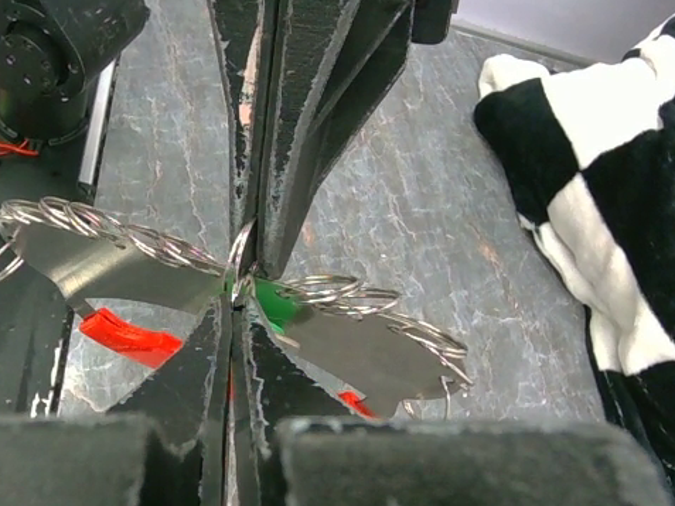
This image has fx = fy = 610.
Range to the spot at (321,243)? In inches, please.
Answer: roughly 19.1 inches
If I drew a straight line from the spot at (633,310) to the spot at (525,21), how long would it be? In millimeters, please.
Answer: roughly 433 millimeters
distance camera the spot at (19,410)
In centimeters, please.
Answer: roughly 33.8 centimeters
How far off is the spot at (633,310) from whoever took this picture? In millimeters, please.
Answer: roughly 497 millimeters
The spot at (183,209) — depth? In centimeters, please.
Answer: roughly 44.3 centimeters
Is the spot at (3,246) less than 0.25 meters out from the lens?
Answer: no
